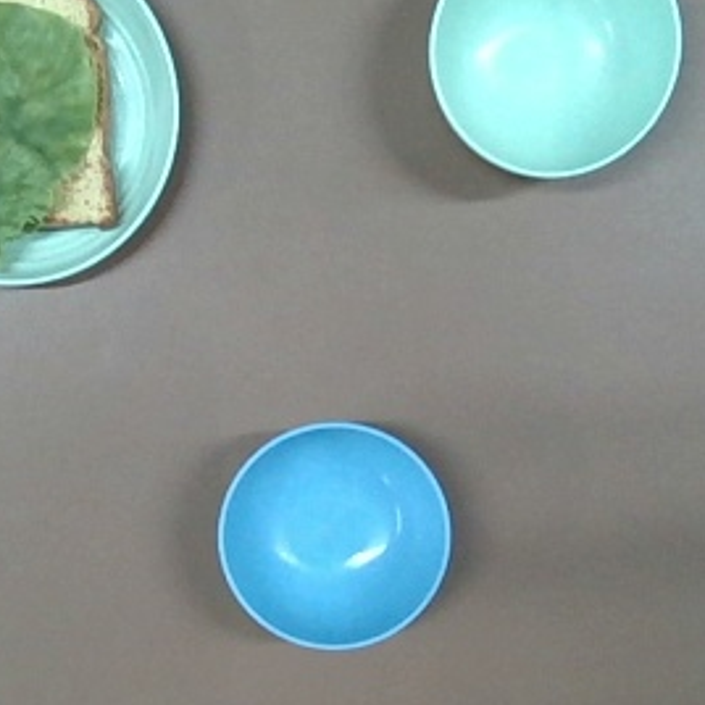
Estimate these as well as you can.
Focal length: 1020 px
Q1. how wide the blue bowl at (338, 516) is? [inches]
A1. Roughly 5.4 in.

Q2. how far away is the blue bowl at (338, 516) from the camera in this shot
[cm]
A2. Its depth is about 64.0 cm.

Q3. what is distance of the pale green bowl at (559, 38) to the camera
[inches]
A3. About 23.0 in.

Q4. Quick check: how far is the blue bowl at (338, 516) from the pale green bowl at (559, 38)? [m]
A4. It comes to 0.309 m.

